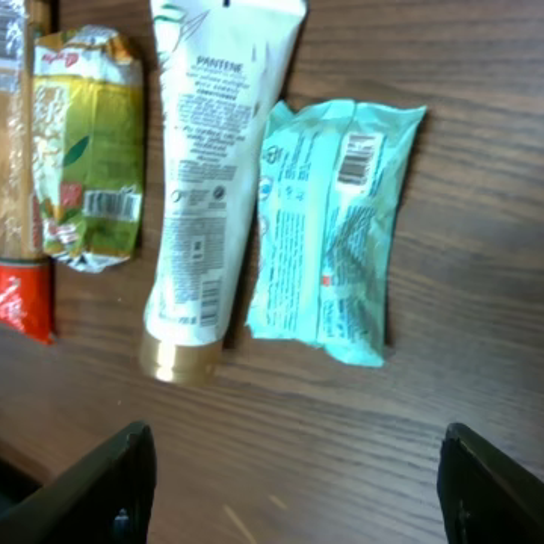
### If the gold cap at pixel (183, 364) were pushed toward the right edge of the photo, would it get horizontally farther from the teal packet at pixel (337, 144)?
No

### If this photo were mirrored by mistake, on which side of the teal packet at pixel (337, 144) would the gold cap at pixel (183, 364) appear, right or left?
Right

